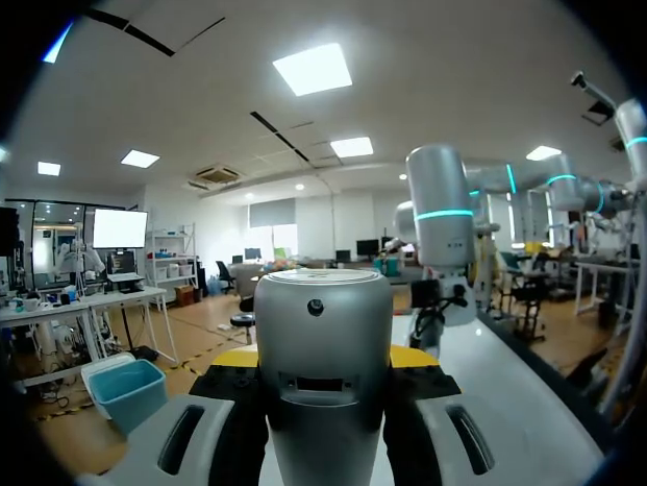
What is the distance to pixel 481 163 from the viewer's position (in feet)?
10.746

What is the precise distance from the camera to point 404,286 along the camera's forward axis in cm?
158.1

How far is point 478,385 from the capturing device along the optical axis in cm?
27.0

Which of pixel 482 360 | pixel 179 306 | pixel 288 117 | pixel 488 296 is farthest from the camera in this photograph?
pixel 179 306

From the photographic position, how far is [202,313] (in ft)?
10.708

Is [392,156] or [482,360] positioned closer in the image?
[482,360]

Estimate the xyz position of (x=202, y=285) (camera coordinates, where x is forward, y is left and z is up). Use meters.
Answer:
(4.595, 2.861, -0.969)

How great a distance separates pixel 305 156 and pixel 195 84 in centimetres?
238.4

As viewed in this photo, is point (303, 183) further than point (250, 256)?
No

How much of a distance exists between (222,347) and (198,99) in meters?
2.683

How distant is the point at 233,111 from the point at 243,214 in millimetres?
4215

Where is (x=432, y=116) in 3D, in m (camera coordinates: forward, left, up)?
(2.232, -1.378, 1.639)

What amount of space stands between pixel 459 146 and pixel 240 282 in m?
4.972

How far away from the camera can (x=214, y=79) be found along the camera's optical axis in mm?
1457

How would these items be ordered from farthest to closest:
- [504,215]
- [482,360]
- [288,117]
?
[504,215] > [288,117] > [482,360]

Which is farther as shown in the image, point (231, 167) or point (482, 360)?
point (231, 167)

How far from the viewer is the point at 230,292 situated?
5074mm

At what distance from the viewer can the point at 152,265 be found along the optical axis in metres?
3.406

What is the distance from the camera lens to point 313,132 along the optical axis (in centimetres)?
281.3

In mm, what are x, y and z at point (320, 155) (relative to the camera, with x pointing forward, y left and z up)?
(3639, 60, 1517)

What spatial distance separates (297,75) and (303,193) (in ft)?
11.987

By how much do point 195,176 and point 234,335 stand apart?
3211 millimetres

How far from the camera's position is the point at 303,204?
5256mm
